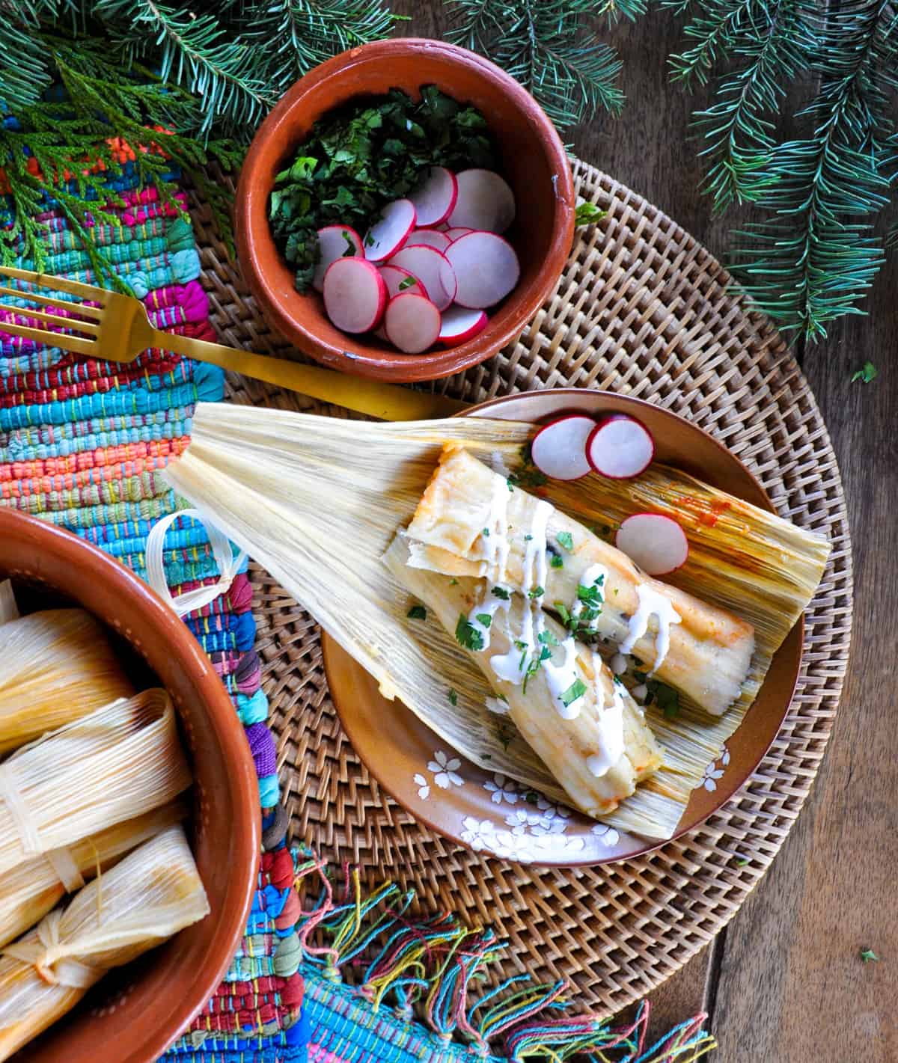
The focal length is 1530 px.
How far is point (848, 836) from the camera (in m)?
0.629
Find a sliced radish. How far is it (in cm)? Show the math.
Pixel: (483, 269)
Endpoints: (479, 233), (486, 305)
Size in pixels = sqrt((486 - 479)**2 + (305 - 233)**2) = 72 px
Physical size ~ 2.7 cm
Depth = focal length * physical size / size in pixels = 1530 * 2.7 / 72 = 57.4 cm
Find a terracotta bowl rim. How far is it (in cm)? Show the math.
Pixel: (378, 356)
Endpoints: (260, 305), (554, 130)
Size in pixels = sqrt((554 - 260)**2 + (305 - 130)**2) = 342 px
Physical size ~ 12.1 cm
Depth = focal length * physical size / size in pixels = 1530 * 12.1 / 342 = 54.1 cm
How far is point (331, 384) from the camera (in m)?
0.563
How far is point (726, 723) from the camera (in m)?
0.571
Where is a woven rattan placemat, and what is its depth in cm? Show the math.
Pixel: (724, 391)
Endpoints: (533, 972), (648, 206)
Size in pixels = sqrt((648 - 533)**2 + (972 - 206)**2) = 775 px
Physical size ~ 29.9 cm
Depth = focal length * physical size / size in pixels = 1530 * 29.9 / 775 = 59.0 cm
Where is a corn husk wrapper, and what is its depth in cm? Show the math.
Pixel: (361, 605)
Endpoints: (174, 461), (749, 701)
Size in pixels = sqrt((749 - 174)**2 + (701 - 461)**2) = 623 px
Physical size ~ 23.0 cm
Depth = focal length * physical size / size in pixels = 1530 * 23.0 / 623 = 56.5 cm
